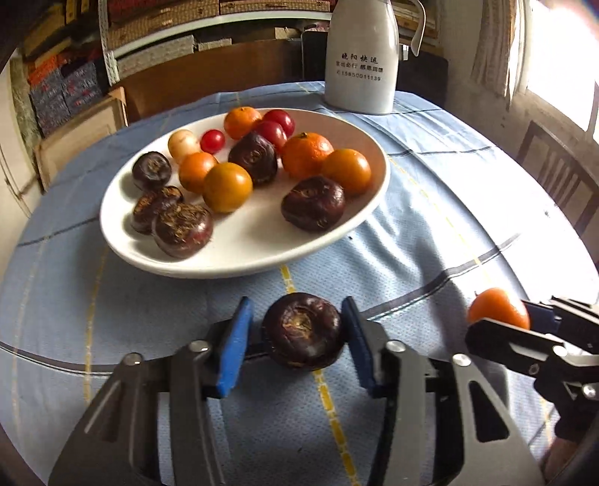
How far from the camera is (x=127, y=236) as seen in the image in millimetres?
137

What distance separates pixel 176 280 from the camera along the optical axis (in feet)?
0.467

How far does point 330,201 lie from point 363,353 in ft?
0.305

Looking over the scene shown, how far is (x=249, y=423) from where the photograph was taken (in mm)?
89

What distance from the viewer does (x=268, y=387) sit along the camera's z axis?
0.102m

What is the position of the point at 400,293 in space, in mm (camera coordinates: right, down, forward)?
(67, 30, 135)

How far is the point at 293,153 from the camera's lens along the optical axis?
0.566 feet

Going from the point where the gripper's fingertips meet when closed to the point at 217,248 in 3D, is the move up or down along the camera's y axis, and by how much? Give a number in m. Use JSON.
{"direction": "up", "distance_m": 0.033}

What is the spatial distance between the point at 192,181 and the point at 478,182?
1.070 feet

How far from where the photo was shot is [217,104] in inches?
16.08

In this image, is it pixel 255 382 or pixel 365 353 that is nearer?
pixel 365 353

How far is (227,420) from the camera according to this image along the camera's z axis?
3.51 inches

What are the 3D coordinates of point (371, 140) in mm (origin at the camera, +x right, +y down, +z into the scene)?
(71, -100, 193)

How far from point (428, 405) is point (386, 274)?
9.0 cm

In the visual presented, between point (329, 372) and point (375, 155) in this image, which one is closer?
point (329, 372)

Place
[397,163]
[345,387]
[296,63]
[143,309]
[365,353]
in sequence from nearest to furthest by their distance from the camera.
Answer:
[365,353]
[345,387]
[143,309]
[397,163]
[296,63]

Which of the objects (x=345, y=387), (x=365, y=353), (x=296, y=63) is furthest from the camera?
(x=296, y=63)

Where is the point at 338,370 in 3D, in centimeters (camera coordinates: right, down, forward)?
(2.3, 6.5, 10.7)

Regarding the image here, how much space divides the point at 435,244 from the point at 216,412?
188mm

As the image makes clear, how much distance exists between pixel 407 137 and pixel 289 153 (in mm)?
231

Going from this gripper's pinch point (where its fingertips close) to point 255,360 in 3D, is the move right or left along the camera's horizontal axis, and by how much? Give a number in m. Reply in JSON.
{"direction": "left", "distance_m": 0.022}

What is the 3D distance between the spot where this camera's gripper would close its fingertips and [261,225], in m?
0.063

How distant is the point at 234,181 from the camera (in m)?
0.151

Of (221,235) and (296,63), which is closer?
(221,235)

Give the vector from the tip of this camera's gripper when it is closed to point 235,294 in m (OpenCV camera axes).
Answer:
(-0.037, -0.005, 0.007)

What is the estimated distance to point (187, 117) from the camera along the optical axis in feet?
1.221
